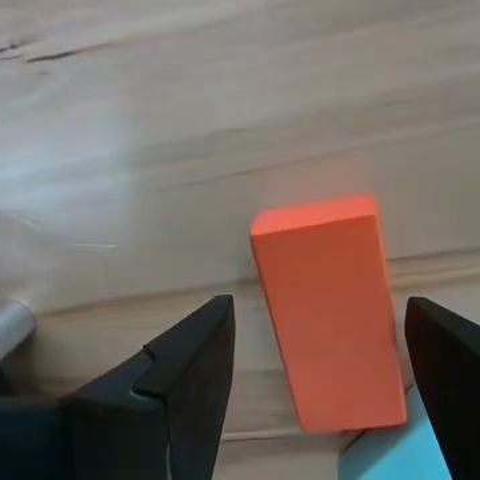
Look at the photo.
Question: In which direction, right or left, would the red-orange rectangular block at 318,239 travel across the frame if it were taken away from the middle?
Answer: right

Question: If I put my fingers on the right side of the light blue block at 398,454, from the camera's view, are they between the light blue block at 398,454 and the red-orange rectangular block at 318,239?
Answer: no

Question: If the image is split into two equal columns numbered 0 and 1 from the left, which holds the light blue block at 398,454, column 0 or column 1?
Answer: column 1

